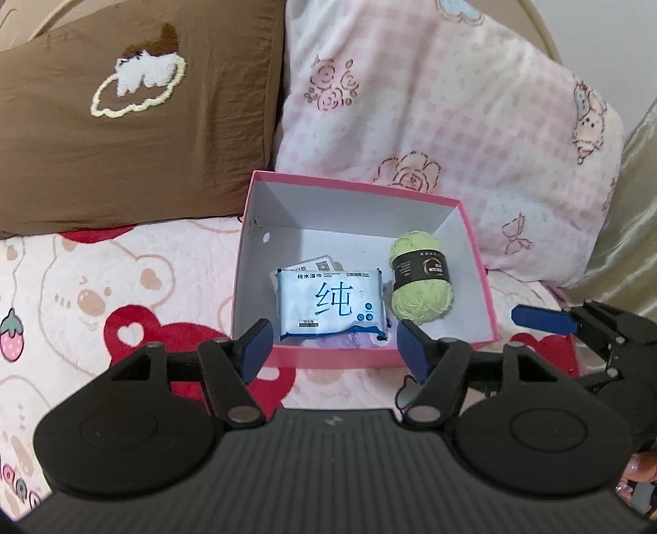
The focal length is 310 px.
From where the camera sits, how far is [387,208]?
1.355 ft

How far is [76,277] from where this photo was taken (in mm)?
316

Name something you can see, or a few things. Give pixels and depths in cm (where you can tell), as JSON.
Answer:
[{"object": "card", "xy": [316, 263], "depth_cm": 38.7}, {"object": "green yarn ball", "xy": [421, 288], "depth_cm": 36.3}, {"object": "pink box", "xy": [255, 197]}, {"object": "bed cover", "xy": [82, 296], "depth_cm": 30.8}, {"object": "brown pillow", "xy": [123, 115], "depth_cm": 30.0}, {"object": "pink checked pillow", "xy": [431, 107], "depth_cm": 35.7}]

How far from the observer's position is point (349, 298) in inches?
13.44

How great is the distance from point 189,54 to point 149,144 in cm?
12.5

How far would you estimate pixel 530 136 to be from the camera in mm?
362

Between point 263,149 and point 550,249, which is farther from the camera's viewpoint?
point 550,249

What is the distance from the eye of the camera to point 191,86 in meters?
0.305

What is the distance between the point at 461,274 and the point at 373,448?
0.380m

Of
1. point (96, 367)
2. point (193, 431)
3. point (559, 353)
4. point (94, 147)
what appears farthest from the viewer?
point (559, 353)

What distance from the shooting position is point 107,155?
1.020ft

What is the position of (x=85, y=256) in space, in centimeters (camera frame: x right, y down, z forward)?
(-35.0, 0.5, 33.2)

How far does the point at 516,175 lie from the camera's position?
1.316 feet

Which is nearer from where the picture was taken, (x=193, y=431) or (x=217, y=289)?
(x=193, y=431)

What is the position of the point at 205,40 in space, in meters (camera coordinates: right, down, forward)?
(-0.155, -0.261, 0.285)

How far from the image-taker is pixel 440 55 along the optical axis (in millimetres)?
309

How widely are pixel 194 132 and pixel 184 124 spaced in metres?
0.018

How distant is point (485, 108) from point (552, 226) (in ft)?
0.798
